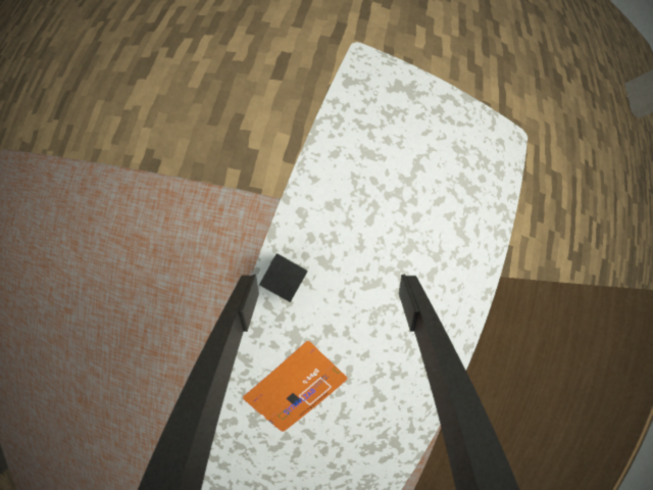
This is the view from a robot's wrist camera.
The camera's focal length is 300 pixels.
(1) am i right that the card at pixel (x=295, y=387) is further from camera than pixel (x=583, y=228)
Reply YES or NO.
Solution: NO
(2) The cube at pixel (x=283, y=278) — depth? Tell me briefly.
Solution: The camera is 22.4 cm from the cube at pixel (x=283, y=278).
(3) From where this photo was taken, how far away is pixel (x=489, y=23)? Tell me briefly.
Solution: 132.6 cm, roughly.
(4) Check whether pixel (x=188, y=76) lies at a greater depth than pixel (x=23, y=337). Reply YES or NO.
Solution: YES
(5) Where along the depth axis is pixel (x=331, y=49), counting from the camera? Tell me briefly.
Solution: About 119.9 cm.
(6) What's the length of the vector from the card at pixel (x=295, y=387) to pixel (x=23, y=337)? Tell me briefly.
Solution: Around 34.1 cm.
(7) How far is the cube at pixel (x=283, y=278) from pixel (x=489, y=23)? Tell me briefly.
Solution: Straight line: 210.4 cm.
